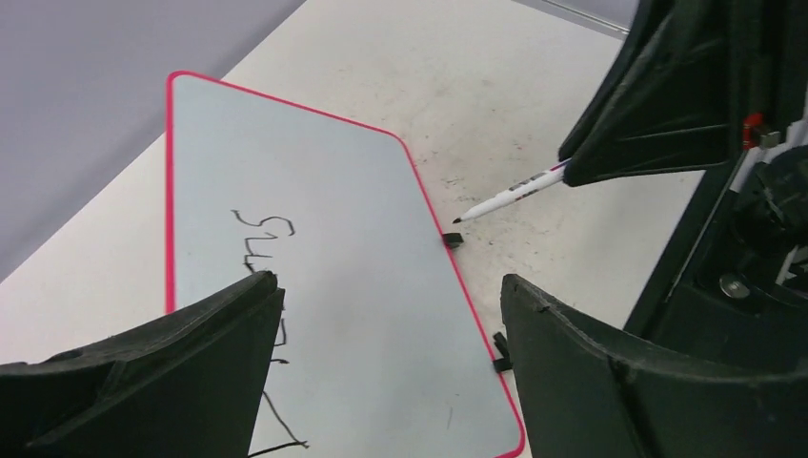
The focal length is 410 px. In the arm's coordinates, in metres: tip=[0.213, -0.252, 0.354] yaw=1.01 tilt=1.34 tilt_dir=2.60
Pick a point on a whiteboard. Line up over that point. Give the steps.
Whiteboard: at (295, 202)
Going straight down, the gripper lands at: (419, 372)
Error right in the picture ~ -0.115 m
Error up in the picture ~ 0.150 m
Picture right, in the arm's axes = (cos(yaw), sin(yaw)) = (cos(1.01), sin(1.01)) = (0.532, 0.847)
Picture up, in the arm's axes = (-sin(yaw), cos(yaw)) = (-0.847, 0.532)
Move = error right * picture right + error up * picture up = -0.115 * (0.532, 0.847) + 0.150 * (-0.847, 0.532) = (-0.188, -0.018) m
Goal = tip + move = (0.213, -0.252) + (-0.188, -0.018) = (0.025, -0.270) m
Length of the move = sqrt((-0.188)**2 + (-0.018)**2) = 0.189 m
Lined up already (within 0.02 m)? 0.189 >= 0.02, so no
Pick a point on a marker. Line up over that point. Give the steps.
Marker: at (526, 188)
Going straight down, the gripper lands at: (419, 372)
Error right in the picture ~ 0.075 m
Error up in the picture ~ 0.090 m
Picture right, in the arm's axes = (cos(yaw), sin(yaw)) = (cos(1.01), sin(1.01)) = (0.532, 0.847)
Picture up, in the arm's axes = (-sin(yaw), cos(yaw)) = (-0.847, 0.532)
Move = error right * picture right + error up * picture up = 0.075 * (0.532, 0.847) + 0.090 * (-0.847, 0.532) = (-0.036, 0.111) m
Goal = tip + move = (0.213, -0.252) + (-0.036, 0.111) = (0.177, -0.141) m
Length of the move = sqrt((-0.036)**2 + 0.111**2) = 0.117 m
Lined up already (within 0.02 m)? 0.117 >= 0.02, so no
